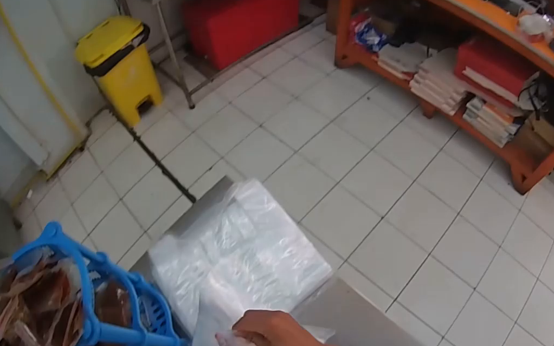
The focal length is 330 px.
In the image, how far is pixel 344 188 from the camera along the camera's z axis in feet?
5.70

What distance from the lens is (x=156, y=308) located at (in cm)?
64.3

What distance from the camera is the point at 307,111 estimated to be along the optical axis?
2.04m

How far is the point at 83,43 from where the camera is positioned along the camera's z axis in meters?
1.73

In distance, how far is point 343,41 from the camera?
1.96 m

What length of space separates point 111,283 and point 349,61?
6.174 feet

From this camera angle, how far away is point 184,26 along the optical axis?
6.962ft

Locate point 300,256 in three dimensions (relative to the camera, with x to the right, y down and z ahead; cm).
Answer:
(4.6, 17.0, 66.5)

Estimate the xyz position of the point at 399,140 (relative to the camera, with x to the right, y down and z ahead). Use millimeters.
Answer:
(704, -204, 1844)

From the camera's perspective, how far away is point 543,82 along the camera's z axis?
130.2 cm

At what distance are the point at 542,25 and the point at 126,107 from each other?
2.38 metres

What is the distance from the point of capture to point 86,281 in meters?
0.36

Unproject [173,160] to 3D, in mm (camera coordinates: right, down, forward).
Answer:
(-622, -87, 1927)

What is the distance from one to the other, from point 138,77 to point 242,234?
1.67 m

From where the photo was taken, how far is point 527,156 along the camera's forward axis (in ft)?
4.74
